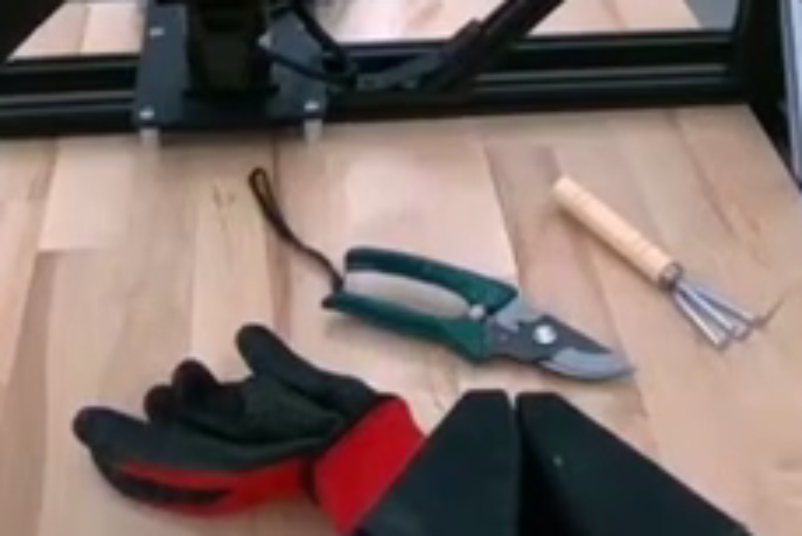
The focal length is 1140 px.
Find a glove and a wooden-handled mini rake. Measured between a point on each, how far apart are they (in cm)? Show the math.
Glove: pixel (278, 436), depth ≈ 49.9 cm
Wooden-handled mini rake: pixel (723, 320), depth ≈ 62.9 cm
Offset in the image plane ≈ 23.5 cm
Depth offset = 62.9 − 49.9 = 13.0 cm
Straight-line distance = √(offset in the image plane² + depth offset²) = √(23.5² + 13.0²) = 26.9 cm
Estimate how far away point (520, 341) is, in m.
0.60
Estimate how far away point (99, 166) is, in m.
0.73
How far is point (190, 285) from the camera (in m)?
0.64
